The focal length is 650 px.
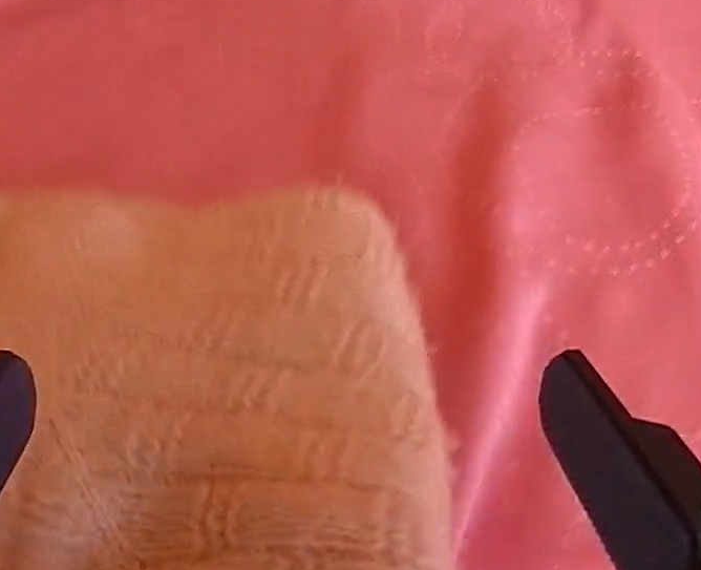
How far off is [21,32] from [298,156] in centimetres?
24.7

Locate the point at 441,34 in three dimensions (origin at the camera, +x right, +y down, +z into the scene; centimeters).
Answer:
(5.8, -15.1, 37.2)

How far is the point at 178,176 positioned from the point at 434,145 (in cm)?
12.6

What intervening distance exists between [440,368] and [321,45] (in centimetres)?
22.0

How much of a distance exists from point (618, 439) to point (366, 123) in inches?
10.14

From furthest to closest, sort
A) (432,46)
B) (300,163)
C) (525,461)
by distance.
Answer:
(432,46) → (300,163) → (525,461)

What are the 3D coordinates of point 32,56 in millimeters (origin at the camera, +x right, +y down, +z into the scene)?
(-208, -146, 367)

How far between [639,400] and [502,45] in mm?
234

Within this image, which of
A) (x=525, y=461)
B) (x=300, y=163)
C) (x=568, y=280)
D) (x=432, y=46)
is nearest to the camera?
(x=525, y=461)

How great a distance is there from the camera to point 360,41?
0.366 metres

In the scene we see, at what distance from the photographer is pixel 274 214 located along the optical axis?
0.203 metres

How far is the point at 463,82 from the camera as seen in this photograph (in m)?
0.342

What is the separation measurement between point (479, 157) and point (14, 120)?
0.259 m

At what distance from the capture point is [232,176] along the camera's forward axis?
0.298 metres

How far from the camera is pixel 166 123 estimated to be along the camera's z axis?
324 mm

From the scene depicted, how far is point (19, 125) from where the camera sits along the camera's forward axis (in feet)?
1.065

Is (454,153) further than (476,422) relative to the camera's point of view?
Yes

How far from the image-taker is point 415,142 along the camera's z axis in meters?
0.313

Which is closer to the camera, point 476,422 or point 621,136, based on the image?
point 476,422

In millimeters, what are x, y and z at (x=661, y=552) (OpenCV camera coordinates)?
(41, 36, 73)

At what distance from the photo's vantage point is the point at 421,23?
14.95 inches

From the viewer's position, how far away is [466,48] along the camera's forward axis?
14.24 inches

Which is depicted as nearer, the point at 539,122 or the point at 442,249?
the point at 442,249
